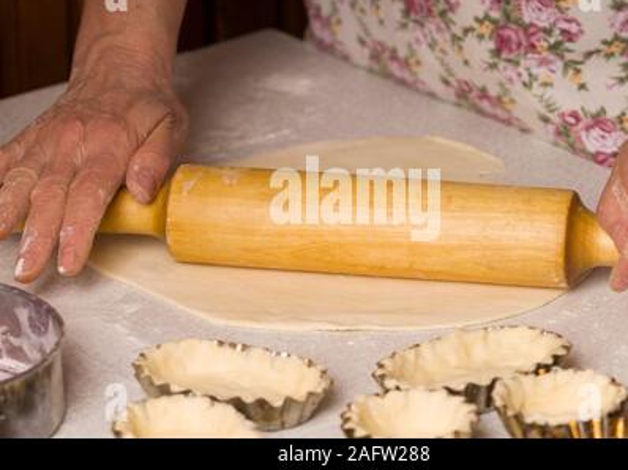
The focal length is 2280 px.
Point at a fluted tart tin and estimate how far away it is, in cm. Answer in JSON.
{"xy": [237, 379], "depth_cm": 122.4}
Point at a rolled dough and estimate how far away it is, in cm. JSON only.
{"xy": [327, 289], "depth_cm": 135.3}
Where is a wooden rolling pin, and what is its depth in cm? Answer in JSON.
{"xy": [371, 251], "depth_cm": 134.6}
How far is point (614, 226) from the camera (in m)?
1.31
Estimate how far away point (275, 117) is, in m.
1.63
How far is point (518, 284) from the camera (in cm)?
135.0
